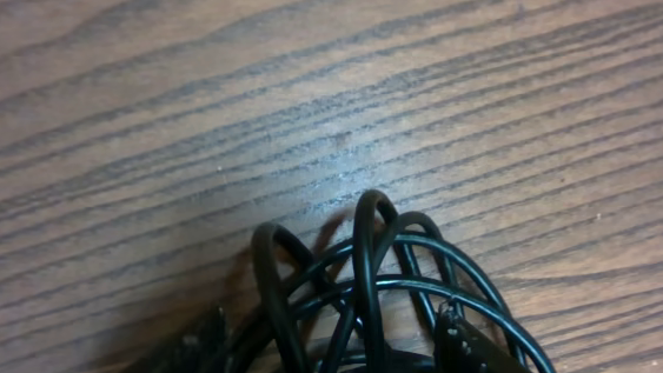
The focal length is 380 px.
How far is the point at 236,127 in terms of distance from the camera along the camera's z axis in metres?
0.13

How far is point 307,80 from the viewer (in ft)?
0.45

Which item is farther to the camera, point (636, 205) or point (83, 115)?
point (636, 205)

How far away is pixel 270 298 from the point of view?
0.288 feet

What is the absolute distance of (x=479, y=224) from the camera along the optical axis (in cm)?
13.5

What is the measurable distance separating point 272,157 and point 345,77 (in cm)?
4.0

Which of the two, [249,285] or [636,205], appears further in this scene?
[636,205]

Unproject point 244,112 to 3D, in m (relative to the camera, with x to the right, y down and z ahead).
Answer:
(-0.030, -0.025, 0.131)

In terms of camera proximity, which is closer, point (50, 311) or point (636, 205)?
point (50, 311)

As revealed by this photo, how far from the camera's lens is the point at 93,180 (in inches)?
4.77

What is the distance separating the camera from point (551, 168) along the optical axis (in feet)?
0.47

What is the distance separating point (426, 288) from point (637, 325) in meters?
0.09

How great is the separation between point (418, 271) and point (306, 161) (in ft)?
0.17

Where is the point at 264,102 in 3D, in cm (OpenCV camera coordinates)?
(-2.3, -2.9, 13.3)

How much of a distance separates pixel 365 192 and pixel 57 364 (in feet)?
0.34

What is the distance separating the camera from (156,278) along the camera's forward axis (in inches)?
4.66

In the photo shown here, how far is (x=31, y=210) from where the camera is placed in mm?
117

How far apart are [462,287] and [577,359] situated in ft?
0.16

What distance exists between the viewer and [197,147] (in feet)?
0.42

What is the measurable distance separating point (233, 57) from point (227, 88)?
0.039ft

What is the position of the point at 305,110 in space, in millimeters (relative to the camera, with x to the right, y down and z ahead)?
(-9, -27, 134)
